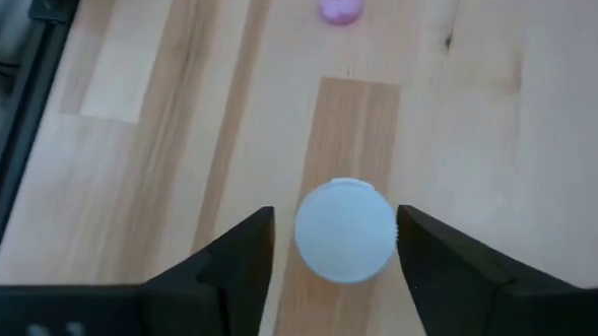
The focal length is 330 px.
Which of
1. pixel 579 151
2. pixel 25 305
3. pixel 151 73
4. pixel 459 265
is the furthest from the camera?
pixel 151 73

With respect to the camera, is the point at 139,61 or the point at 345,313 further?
the point at 139,61

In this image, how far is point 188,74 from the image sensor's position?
0.545ft

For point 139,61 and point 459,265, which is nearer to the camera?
point 459,265

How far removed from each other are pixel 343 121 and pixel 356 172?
0.95 inches

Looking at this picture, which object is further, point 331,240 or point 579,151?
point 579,151

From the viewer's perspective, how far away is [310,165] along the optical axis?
149 mm

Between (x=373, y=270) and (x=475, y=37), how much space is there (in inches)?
4.98

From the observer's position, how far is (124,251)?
0.507 feet

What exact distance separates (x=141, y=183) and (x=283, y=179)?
2.74 inches

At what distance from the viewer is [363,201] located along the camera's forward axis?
0.269 feet

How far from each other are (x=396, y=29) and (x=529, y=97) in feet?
0.22

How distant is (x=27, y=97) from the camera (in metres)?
0.17

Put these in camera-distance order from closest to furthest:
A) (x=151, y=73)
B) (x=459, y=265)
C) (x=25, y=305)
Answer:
(x=25, y=305)
(x=459, y=265)
(x=151, y=73)

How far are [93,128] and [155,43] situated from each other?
54 mm

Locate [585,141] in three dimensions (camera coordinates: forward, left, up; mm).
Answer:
(134, -120, 11)

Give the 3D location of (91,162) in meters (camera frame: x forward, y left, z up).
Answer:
(0.165, 0.103, 0.003)

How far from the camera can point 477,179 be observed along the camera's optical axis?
13.8 centimetres

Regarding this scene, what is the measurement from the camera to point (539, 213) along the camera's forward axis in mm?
132

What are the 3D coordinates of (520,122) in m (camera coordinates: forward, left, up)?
(0.139, -0.096, 0.020)

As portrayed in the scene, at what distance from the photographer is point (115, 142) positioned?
0.17 metres

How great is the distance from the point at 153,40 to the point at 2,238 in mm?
124

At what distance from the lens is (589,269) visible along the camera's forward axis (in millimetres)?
126
